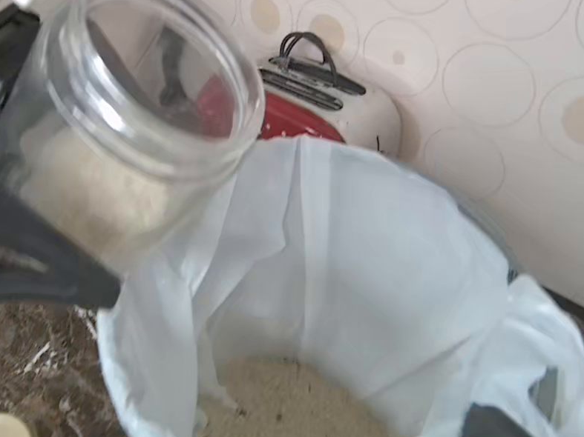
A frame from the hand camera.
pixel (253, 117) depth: 17.5 centimetres.
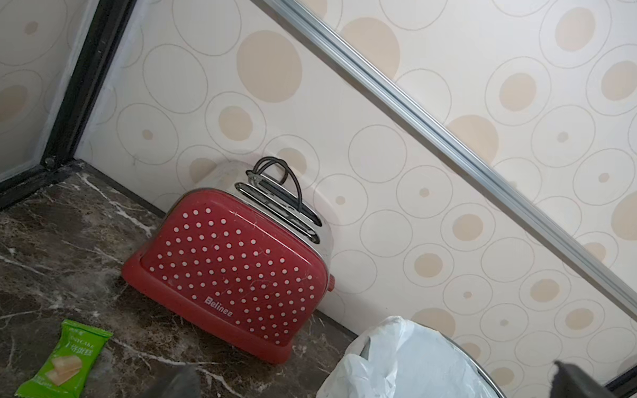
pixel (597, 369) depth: 74.4 centimetres.
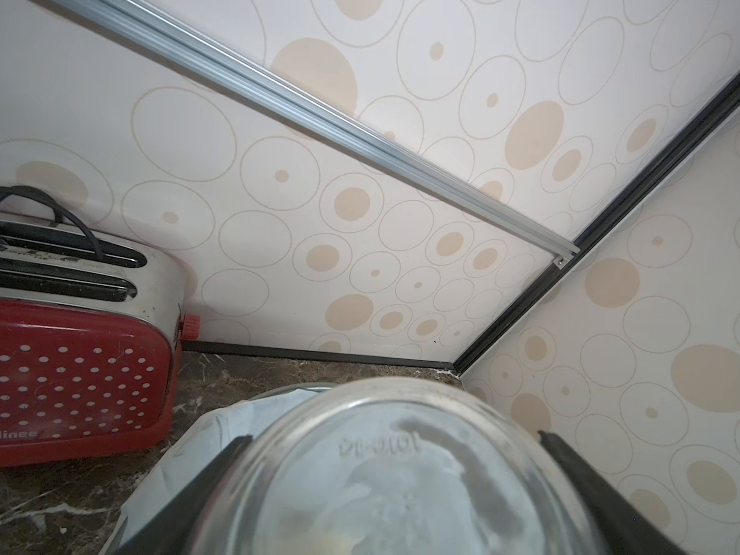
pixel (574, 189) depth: 59.5 centimetres.
